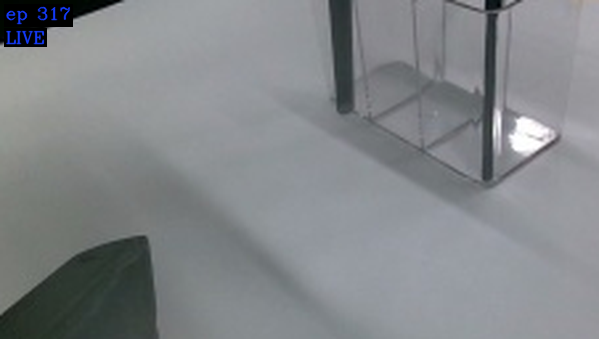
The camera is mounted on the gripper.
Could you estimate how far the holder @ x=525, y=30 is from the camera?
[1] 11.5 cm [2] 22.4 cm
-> 2
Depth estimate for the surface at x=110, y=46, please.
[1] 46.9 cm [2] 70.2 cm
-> 1
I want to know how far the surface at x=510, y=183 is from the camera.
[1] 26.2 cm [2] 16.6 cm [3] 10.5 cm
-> 1
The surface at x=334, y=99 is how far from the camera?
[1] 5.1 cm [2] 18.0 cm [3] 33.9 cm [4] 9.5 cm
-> 3
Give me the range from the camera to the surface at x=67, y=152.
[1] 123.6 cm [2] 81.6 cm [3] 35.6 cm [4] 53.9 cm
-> 3
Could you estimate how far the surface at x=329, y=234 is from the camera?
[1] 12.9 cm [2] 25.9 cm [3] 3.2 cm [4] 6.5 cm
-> 2
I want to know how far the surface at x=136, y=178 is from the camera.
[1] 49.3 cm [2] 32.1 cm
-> 2
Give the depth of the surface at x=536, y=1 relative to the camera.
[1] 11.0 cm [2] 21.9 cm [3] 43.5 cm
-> 2
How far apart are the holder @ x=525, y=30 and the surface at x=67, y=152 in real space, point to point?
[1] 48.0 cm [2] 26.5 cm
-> 2
